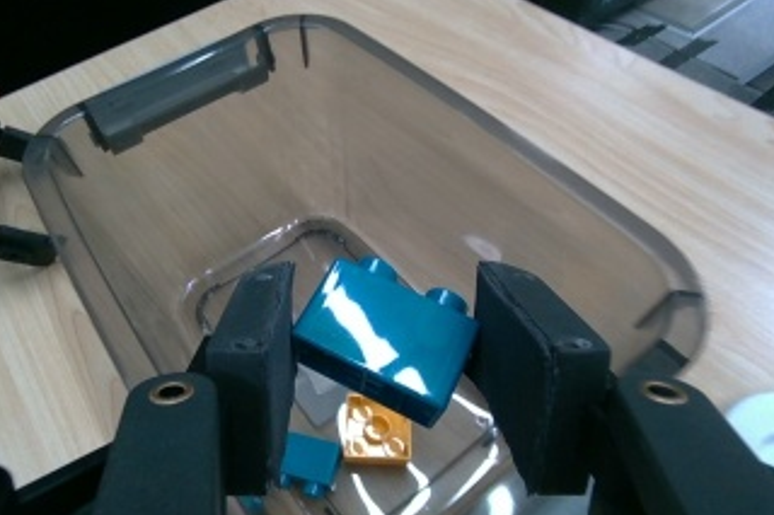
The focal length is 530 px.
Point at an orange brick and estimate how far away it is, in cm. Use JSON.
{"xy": [373, 429], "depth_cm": 25.8}
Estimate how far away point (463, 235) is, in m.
0.26
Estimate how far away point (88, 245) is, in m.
0.19
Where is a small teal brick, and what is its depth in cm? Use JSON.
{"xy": [310, 460], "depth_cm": 24.2}
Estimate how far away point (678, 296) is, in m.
0.16
